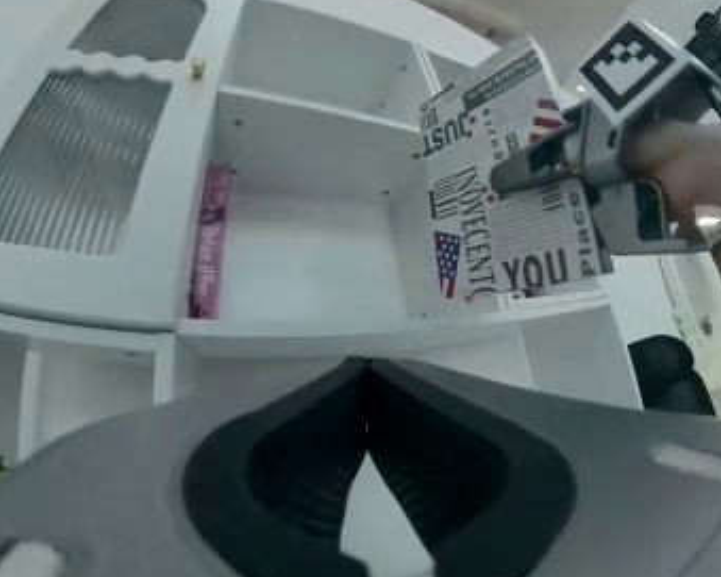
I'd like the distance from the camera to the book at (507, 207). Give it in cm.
Roughly 28.5cm
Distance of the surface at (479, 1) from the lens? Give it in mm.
Roughly 3198mm
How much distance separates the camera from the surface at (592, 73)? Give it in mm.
Roughly 164mm
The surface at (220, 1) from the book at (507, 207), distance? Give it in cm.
Roughly 58.7cm
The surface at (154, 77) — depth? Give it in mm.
Roughly 309mm
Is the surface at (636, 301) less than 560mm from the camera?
No
